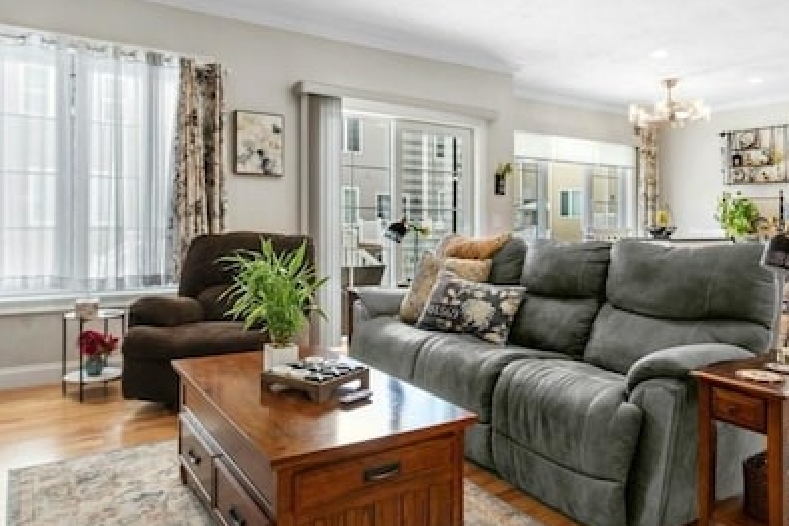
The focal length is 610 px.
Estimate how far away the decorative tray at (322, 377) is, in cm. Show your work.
Opposite edges: (260, 379), (370, 379)
Real size ≈ 38.7 cm
Size in the image = 370 − 260 = 110 px
Distance = focal length × real size / size in the image = 610 × 38.7 / 110 = 214.6 cm
